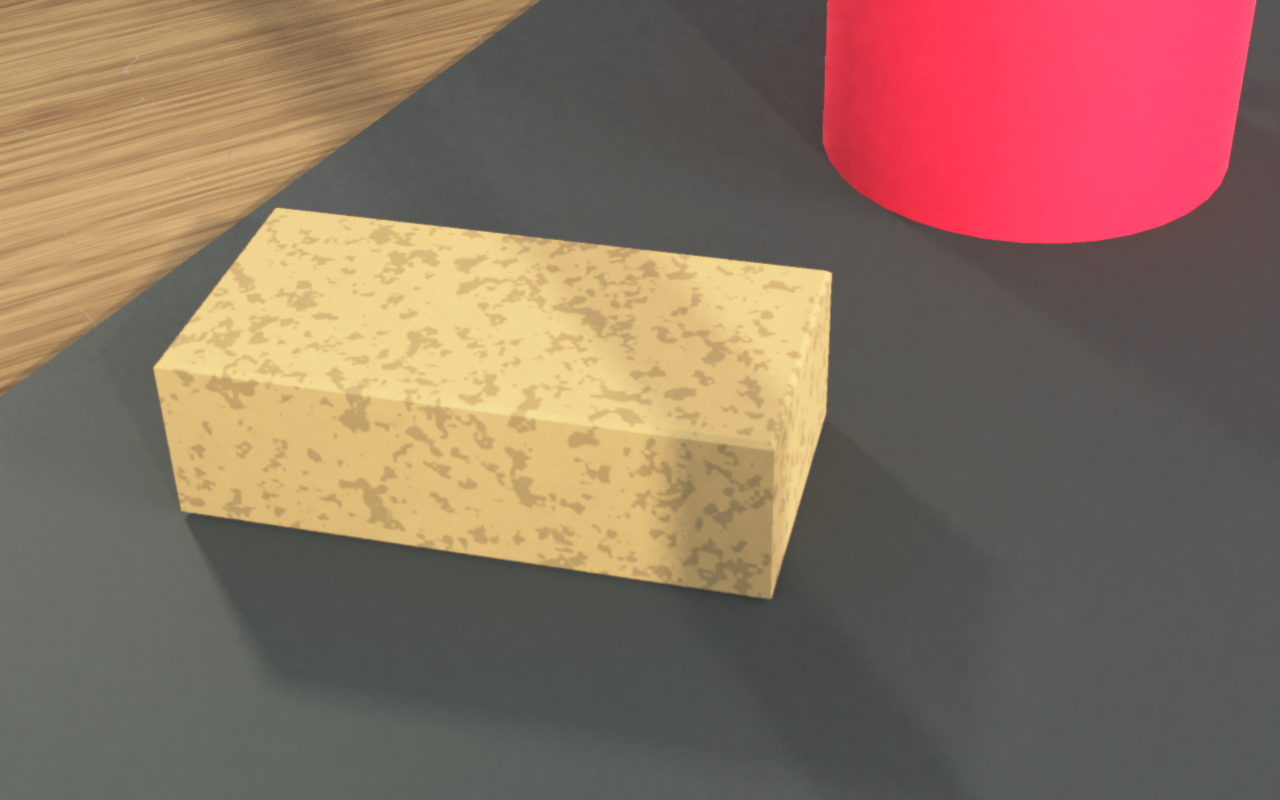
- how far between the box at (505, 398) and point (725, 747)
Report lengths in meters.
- 0.058 m.
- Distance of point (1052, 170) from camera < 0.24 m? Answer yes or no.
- No.
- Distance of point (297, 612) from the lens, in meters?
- 0.295 m.
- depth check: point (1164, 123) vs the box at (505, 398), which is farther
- Point (1164, 123).
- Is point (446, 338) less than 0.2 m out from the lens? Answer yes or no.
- No.
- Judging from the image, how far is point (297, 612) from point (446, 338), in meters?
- 0.045 m.
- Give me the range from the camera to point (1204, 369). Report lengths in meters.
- 0.339 m.
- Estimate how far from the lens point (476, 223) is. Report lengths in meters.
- 0.382 m.
